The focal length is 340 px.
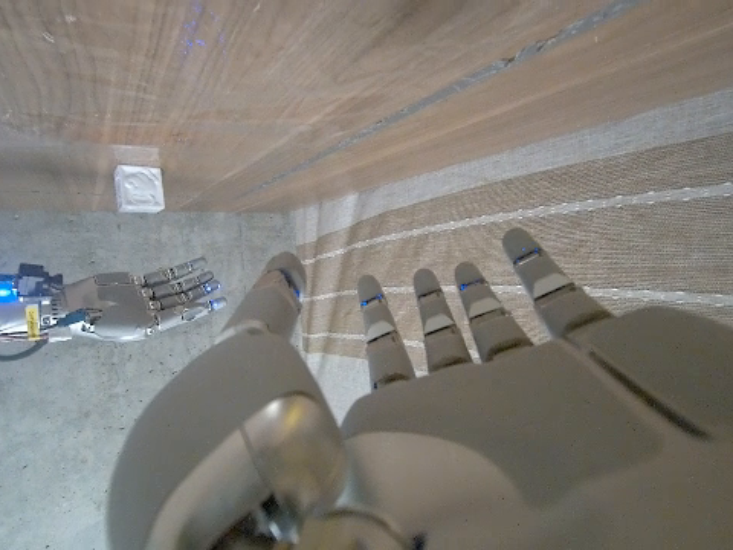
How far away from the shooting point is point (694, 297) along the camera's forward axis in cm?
41.1

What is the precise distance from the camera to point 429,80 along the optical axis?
29.3 cm

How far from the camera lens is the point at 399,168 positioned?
24.23 inches

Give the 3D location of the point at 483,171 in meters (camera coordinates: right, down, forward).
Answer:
(0.190, -0.156, 0.585)

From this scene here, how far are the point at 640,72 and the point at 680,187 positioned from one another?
160mm

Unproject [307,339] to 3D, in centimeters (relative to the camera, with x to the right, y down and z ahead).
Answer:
(-19.3, 19.2, 107.4)

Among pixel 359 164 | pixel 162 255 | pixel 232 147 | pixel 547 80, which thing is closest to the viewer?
pixel 547 80

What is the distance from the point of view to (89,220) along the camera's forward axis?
749mm

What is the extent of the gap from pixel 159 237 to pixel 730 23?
99.2 cm

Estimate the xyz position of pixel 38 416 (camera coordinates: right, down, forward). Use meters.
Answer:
(-0.729, 0.289, 0.687)

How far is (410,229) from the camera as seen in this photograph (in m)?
0.714

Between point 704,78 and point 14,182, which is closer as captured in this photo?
point 704,78

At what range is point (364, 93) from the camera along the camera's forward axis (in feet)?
1.001

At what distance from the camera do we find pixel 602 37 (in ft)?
0.854

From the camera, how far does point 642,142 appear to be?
0.437m

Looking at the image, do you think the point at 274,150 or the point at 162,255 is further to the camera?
the point at 162,255

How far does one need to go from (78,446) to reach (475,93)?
1024mm

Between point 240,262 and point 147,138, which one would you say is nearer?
point 147,138

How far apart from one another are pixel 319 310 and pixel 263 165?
559 millimetres

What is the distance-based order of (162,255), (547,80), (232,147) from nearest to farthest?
(547,80) → (232,147) → (162,255)

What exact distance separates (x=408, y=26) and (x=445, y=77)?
0.269 ft

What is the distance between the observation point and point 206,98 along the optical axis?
0.922 ft

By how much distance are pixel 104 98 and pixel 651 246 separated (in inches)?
22.98
